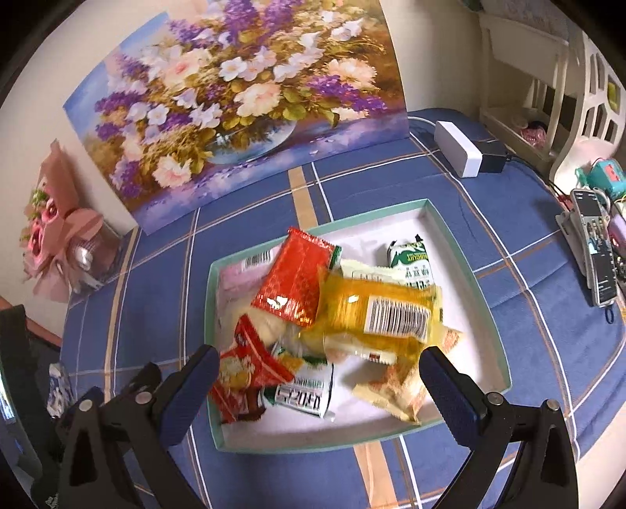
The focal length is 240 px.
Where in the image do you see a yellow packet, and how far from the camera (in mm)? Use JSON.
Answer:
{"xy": [376, 309], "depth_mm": 154}

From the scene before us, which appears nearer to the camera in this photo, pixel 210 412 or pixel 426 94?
pixel 210 412

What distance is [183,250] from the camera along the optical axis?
1.246 feet

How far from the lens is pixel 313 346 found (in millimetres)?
214

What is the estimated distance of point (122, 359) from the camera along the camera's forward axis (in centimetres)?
30.6

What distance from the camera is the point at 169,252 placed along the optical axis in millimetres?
391

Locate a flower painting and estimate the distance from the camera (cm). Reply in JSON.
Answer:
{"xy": [235, 102], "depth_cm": 29.5}

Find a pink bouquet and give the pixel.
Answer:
(55, 231)

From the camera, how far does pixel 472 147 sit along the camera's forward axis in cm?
26.6

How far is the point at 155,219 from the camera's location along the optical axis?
422mm

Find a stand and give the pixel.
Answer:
(574, 245)

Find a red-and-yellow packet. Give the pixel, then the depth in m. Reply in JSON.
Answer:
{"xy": [239, 372], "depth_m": 0.174}

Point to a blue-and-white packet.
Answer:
[59, 392]

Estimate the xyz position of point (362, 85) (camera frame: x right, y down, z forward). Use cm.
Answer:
(7.5, -31.1, 29.8)

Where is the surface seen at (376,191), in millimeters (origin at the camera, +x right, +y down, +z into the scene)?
(86, -122, 326)

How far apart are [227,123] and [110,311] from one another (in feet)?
1.468

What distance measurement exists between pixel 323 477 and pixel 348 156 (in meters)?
0.458

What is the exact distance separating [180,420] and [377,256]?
0.253m

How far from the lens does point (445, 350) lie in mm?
183

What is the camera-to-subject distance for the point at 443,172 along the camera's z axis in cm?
31.4

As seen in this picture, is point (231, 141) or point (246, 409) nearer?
point (246, 409)

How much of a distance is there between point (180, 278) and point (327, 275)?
0.282m

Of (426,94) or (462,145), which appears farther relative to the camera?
(426,94)
